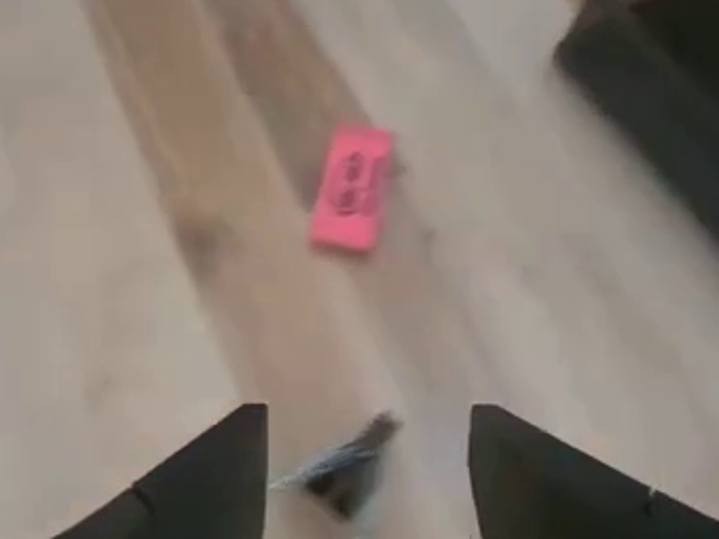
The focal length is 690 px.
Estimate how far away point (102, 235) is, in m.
0.230
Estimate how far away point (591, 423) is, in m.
0.207
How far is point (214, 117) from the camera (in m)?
0.247
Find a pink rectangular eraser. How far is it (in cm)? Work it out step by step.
Pixel: (347, 214)
Edges: (322, 182), (382, 193)
Apparent size = √((382 - 322)² + (193 - 182)²) = 61 px
Actual size ≈ 2.0 cm
Depth = focal length × actual size / apparent size = 690 × 2.0 / 61 = 22.6 cm
